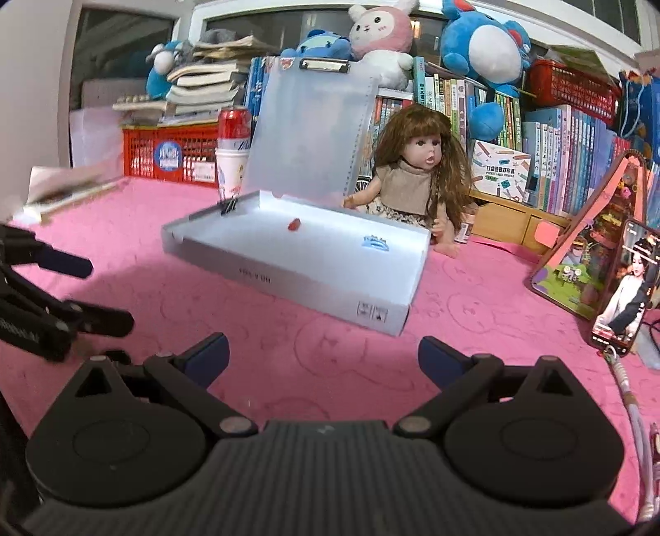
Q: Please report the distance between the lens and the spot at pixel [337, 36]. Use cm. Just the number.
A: 55.8
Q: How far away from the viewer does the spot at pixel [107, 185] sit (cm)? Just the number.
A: 56.2
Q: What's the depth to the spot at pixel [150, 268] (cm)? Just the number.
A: 31.6
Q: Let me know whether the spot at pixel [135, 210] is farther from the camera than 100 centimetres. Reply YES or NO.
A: NO
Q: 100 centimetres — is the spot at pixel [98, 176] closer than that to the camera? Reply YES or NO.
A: YES
